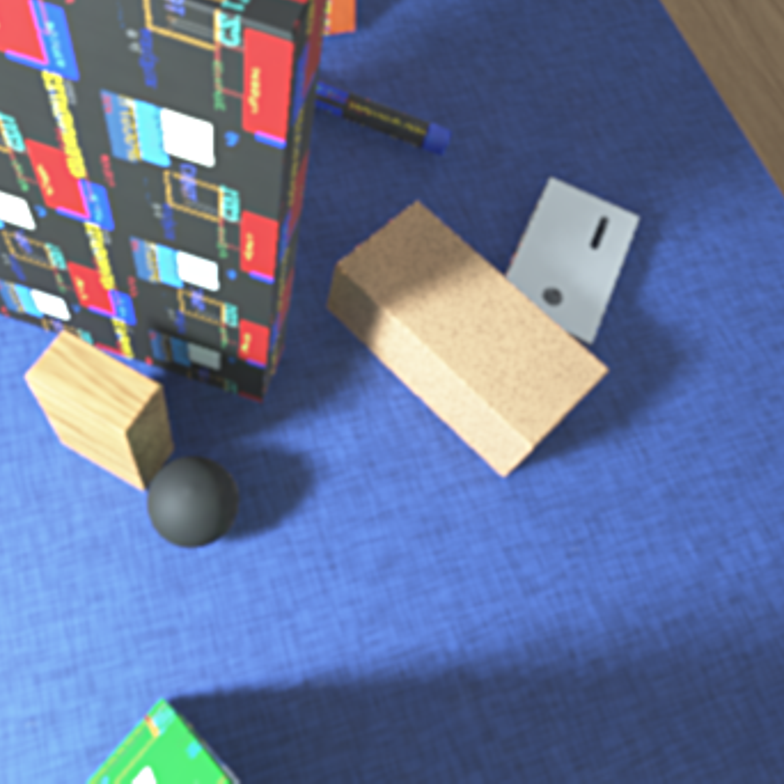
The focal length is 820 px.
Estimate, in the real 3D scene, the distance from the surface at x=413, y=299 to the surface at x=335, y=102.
15.1 centimetres
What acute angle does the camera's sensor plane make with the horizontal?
25 deg
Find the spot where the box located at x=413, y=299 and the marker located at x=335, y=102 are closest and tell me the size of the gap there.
6.5 centimetres
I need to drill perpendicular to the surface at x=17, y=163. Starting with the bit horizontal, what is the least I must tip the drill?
0 deg
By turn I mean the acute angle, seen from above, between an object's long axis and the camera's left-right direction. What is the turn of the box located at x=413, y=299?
44 deg
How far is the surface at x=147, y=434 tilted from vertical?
0 deg
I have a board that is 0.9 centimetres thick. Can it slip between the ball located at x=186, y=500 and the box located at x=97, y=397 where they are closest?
no
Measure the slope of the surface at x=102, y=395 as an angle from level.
0 deg
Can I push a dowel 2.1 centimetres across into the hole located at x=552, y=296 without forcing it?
no
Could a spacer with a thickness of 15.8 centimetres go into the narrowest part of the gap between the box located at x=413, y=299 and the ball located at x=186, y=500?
no
